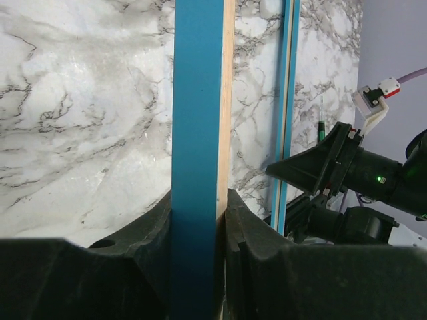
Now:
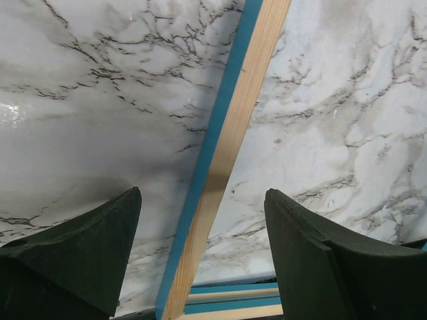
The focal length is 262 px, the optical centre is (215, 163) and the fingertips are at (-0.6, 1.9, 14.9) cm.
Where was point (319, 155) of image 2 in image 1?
[150, 169]
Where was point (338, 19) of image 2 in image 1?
[110, 74]
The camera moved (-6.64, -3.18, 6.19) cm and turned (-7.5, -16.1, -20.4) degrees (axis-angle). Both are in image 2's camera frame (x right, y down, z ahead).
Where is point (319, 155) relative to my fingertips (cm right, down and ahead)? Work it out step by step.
Same point in image 1: (150, 169)
Lens distortion: small
With the camera's turn undone = (150, 169) rotated by (7.5, 16.1, 20.4) degrees = (231, 126)
Parallax in x = 231 - 319 = -88 px
Pixels from centre = 231 - 215 = 16 px
Depth = (focal length * move right - pixels from centre * move ahead) / parallax = (262 * (-6.64) - 16 * 6.19) / (-88) = (-1739.68 - 99.04) / (-88) = -1838.72 / (-88) = 20.9 cm
Right of the camera = (x - centre x) * depth / focal length = (319 - 215) * 20.9 / 262 = 8.3 cm
Down from the camera = (y - centre y) * depth / focal length = (155 - 163) * 20.9 / 262 = -0.6 cm
From the fingertips = (right, down, depth) - fingertips = (8.3, -0.6, 20.9) - (-0.6, 1.9, 14.9) = (8.9, -2.5, 6.0) cm
Would closing now pinch that exact spot? no
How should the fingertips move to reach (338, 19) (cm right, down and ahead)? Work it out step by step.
Same point in image 1: (110, 74)
Lens distortion: small
With the camera's turn undone = (110, 74) rotated by (7.5, 16.1, 20.4) degrees = (227, 21)
Parallax in x = 227 - 338 = -111 px
Pixels from centre = 227 - 215 = 12 px
Depth = (focal length * move right - pixels from centre * move ahead) / parallax = (262 * (-6.64) - 12 * 6.19) / (-111) = (-1739.68 - 74.28) / (-111) = -1813.96 / (-111) = 16.3 cm
Right of the camera ~ 7.8 cm
Down from the camera ~ -9.1 cm
From the fingertips = (right, down, depth) - fingertips = (7.8, -9.1, 16.3) - (-0.6, 1.9, 14.9) = (8.4, -11.0, 1.4) cm
Would closing now pinch that exact spot? no
